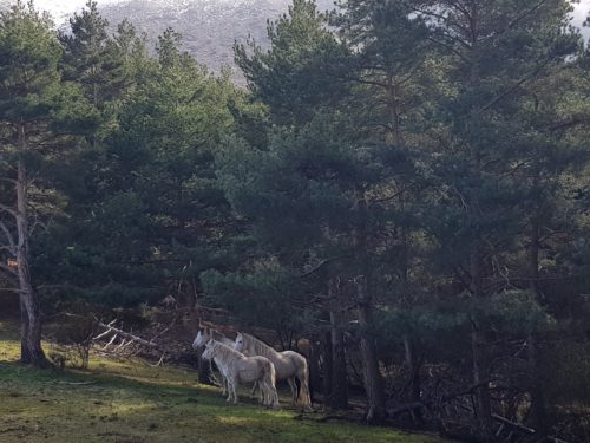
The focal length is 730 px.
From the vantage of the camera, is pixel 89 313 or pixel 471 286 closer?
pixel 471 286

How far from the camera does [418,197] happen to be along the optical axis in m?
23.1

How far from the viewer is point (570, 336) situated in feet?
72.0

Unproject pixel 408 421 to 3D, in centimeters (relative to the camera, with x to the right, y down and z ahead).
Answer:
(338, 595, 2206)

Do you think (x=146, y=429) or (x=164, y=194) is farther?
(x=164, y=194)

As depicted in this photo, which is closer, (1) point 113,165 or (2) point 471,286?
(2) point 471,286

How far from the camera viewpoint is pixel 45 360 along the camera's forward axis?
24.1m

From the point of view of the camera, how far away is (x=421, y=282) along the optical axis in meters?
22.6

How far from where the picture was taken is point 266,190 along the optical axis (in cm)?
1985

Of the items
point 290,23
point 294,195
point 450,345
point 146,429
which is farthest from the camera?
point 290,23

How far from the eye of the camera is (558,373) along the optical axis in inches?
832

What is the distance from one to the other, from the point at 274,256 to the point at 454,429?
7.64 metres

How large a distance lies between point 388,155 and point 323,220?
8.49ft

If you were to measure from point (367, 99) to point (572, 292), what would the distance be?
29.6 ft

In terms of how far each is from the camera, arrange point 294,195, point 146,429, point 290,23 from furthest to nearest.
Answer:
1. point 290,23
2. point 294,195
3. point 146,429

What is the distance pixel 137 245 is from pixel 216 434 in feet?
35.2

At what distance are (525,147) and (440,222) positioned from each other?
3351 millimetres

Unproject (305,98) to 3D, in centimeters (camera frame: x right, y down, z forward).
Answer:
(32, -408, 2432)

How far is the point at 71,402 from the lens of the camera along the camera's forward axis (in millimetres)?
18126

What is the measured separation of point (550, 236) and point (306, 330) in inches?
332

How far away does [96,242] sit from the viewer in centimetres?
2392

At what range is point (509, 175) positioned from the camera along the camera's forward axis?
2170 cm

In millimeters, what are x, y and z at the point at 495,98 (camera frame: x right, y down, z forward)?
(5732, -3531, 21433)
